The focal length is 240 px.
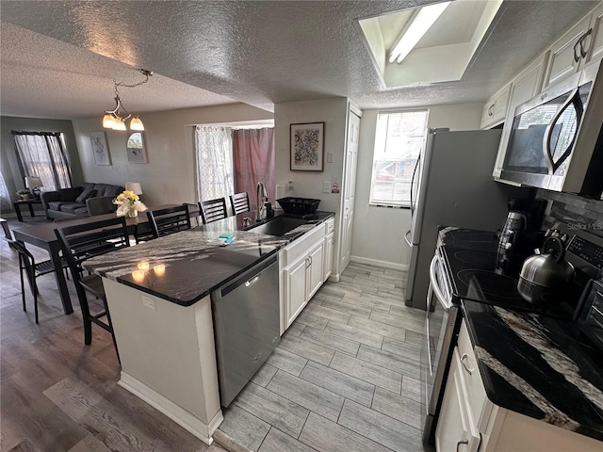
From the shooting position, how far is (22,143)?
607cm

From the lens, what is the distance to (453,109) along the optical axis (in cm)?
279

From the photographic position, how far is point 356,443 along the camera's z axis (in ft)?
4.42

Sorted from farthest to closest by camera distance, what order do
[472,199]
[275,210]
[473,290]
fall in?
[275,210] > [472,199] > [473,290]

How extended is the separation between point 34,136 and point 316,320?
8.60 meters

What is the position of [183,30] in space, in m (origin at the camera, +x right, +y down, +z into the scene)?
(-0.64, -1.06, 1.30)

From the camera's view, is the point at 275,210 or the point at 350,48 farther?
the point at 275,210

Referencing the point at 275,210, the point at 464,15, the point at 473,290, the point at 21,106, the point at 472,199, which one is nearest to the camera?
the point at 473,290

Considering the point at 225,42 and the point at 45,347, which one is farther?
the point at 45,347

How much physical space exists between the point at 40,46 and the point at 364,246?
3980 millimetres

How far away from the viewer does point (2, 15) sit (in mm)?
1165

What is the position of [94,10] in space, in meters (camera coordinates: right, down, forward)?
(-0.97, -1.01, 1.13)

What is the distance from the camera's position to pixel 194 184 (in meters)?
4.77

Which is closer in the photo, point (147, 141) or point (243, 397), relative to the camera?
point (243, 397)

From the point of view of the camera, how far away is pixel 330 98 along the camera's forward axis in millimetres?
2588

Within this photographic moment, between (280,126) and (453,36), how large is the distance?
182 cm

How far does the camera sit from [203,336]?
1.23 metres

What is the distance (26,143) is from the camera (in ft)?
20.1

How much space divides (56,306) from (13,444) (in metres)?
1.59

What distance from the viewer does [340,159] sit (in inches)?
107

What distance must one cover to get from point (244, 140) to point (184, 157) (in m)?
1.25

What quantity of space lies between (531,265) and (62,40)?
2.82 m

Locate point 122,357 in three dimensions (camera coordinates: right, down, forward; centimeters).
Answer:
(-118, 87, 158)
